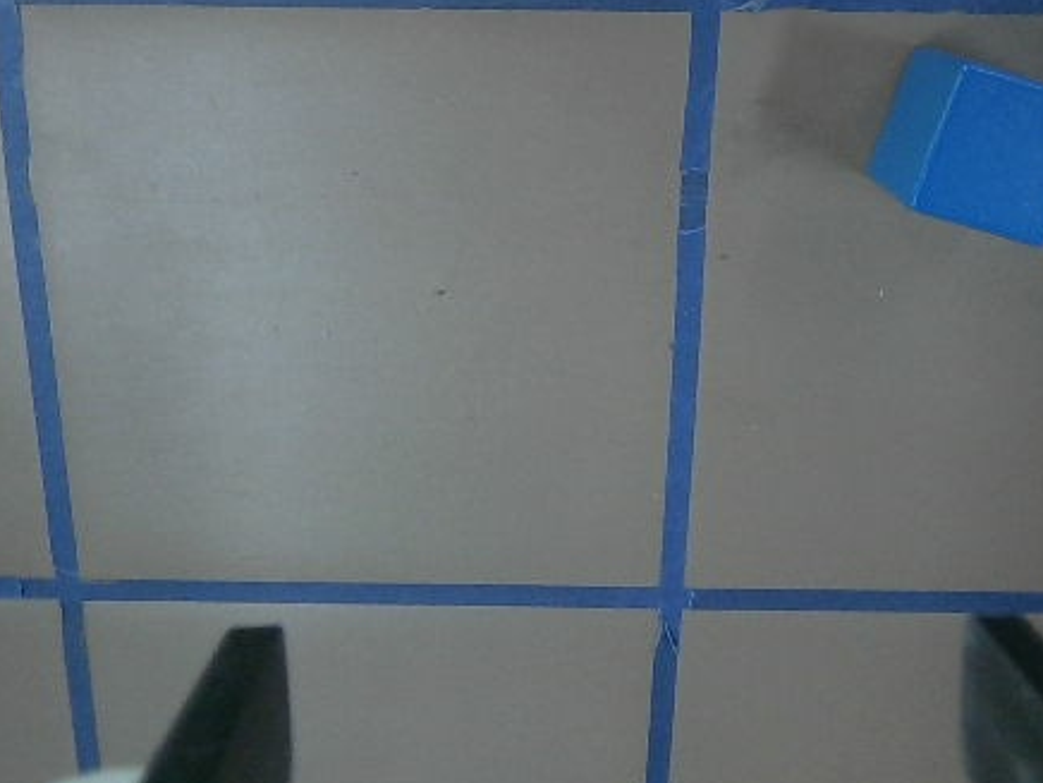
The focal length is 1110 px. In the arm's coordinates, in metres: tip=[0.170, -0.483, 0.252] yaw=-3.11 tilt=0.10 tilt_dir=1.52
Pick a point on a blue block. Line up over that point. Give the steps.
Blue block: pixel (986, 147)
Spot straight below the gripper: (575, 253)
Error right in the image ≈ 0.128 m
Error up in the image ≈ 0.044 m
Image right, in the arm's axes = (cos(yaw), sin(yaw)) = (cos(-3.11), sin(-3.11)) = (-1.000, -0.032)
Image up, in the arm's axes = (-sin(yaw), cos(yaw)) = (0.032, -1.000)
Move = error right × image right + error up × image up = 0.128 × (-1.000, -0.032) + 0.044 × (0.032, -1.000) = (-0.127, -0.048) m
New position = tip + move = (0.170, -0.483) + (-0.127, -0.048) = (0.043, -0.531) m
Distance to move = √((-0.127)² + (-0.048)²) = 0.136 m
Already lined up (within 0.02 m)? 0.136 ≥ 0.02, so no
